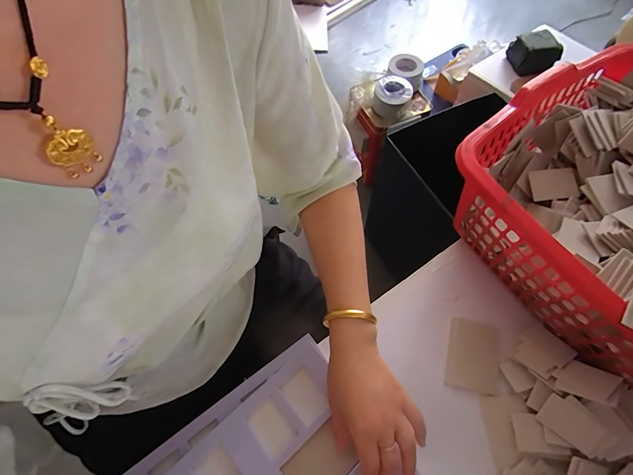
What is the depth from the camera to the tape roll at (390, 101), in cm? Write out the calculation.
Edge pixels: (392, 75), (392, 121)
True span across the view ≈ 16.5 cm
Span in pixels = 121 − 75 = 46 px
Focal length ≈ 330 px
Distance from the camera = focal length × true span ÷ span in pixels = 330 × 16.5 ÷ 46 = 118.4 cm
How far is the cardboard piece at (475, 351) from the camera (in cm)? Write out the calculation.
Edge pixels: (472, 320), (472, 391)
True span across the view ≈ 9.3 cm
Span in pixels = 391 − 320 = 71 px
Distance from the camera = focal length × true span ÷ span in pixels = 330 × 9.3 ÷ 71 = 43.2 cm
